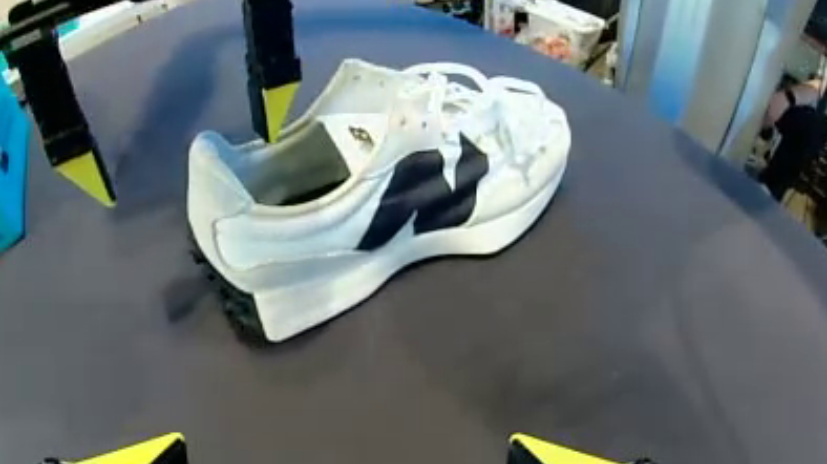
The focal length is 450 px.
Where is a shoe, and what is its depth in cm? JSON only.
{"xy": [425, 160], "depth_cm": 23.9}
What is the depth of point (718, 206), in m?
0.297
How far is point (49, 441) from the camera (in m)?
0.238
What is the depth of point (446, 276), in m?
0.288
